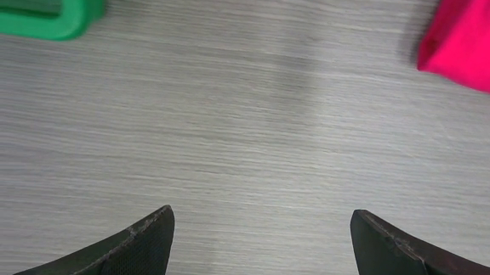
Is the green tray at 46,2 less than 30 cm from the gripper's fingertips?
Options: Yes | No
Yes
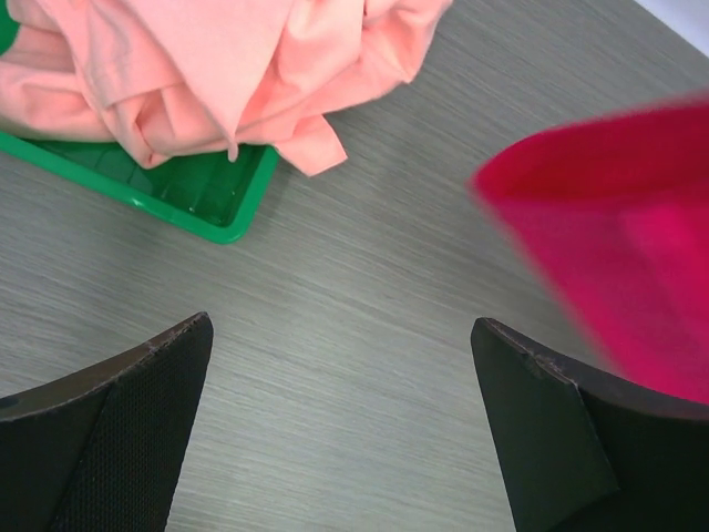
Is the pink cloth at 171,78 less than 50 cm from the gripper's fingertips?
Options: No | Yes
Yes
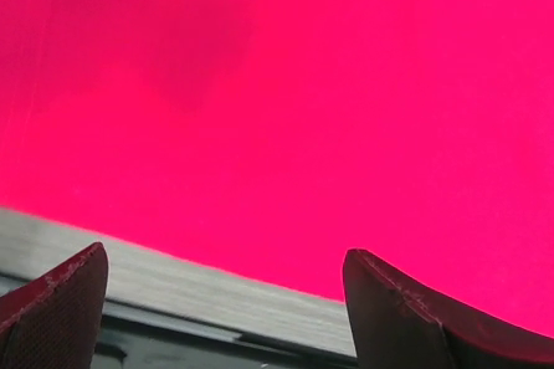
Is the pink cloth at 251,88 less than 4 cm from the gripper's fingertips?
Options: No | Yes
No
